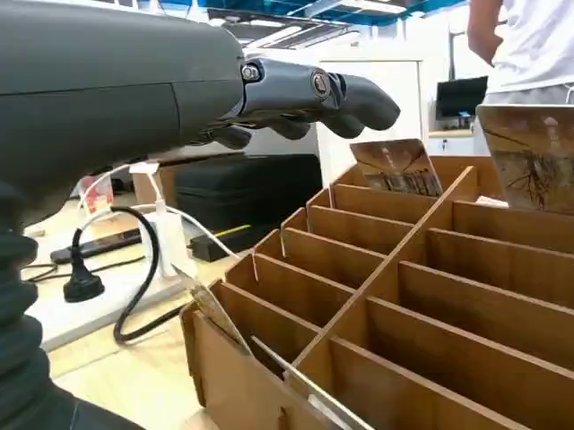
(1) Tell me: the surface at (x=473, y=356) or the surface at (x=323, y=262), which is nearer the camera? Use a full sentence.
Solution: Between the surface at (x=473, y=356) and the surface at (x=323, y=262), the one more in the foreground is the surface at (x=473, y=356).
(2) Please report the distance between the lens and the surface at (x=202, y=366). Use a full sentence.
Solution: Along the camera's viewing axis, the surface at (x=202, y=366) is 0.262 metres out.
(3) Camera-wise, the surface at (x=225, y=352) or the surface at (x=119, y=405), which is closer? Use a full sentence.
Solution: Of the surface at (x=225, y=352) and the surface at (x=119, y=405), the one in front from the camera's view is the surface at (x=225, y=352).
(4) Assess if the surface at (x=495, y=322) is at a larger distance from the camera than the surface at (x=264, y=327). Answer yes or no.
Solution: No.
